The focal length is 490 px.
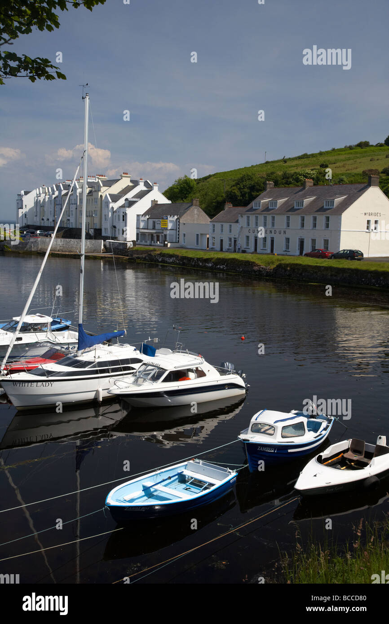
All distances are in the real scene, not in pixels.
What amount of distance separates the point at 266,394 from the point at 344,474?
8.50 meters

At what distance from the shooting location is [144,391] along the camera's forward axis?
20797 millimetres

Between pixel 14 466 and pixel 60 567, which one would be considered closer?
pixel 60 567

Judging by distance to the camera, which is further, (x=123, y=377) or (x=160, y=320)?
(x=160, y=320)

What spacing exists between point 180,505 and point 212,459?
13.0 ft

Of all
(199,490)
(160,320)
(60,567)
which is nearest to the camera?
(60,567)

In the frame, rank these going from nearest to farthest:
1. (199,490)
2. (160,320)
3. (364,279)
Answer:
(199,490) → (160,320) → (364,279)

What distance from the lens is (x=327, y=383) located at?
24.8m

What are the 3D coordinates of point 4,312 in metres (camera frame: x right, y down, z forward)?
(-15.51, 0.05, 40.31)

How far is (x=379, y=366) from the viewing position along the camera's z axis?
27922mm

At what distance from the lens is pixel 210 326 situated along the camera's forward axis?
37844mm

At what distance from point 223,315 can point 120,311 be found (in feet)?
29.4

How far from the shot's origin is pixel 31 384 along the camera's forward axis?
2058 cm

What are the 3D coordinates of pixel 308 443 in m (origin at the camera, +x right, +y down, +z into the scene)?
(3.91, 4.53, 16.98)

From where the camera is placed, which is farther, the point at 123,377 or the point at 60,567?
the point at 123,377

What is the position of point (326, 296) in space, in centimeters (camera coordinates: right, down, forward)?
(1428, -173, 5356)

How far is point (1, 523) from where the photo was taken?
1327cm

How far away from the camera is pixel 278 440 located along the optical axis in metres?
16.5

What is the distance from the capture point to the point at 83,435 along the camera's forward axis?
19250mm

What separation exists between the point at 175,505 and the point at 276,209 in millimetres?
69982

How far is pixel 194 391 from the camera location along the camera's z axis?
21812 millimetres

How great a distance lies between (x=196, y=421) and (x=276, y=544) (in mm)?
8504

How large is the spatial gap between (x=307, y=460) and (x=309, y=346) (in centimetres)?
1566
